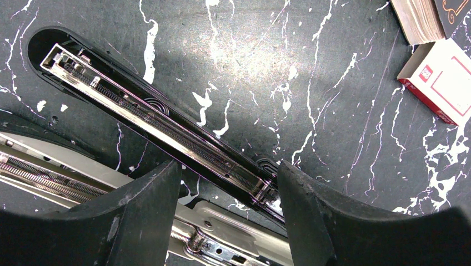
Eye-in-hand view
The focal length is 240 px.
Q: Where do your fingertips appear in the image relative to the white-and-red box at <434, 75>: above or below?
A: Below
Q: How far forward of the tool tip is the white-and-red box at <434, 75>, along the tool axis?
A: Approximately 59 millimeters
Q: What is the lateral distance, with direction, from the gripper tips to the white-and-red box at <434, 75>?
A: Right by 147 millimeters
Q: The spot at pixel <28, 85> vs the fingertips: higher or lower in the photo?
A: Higher
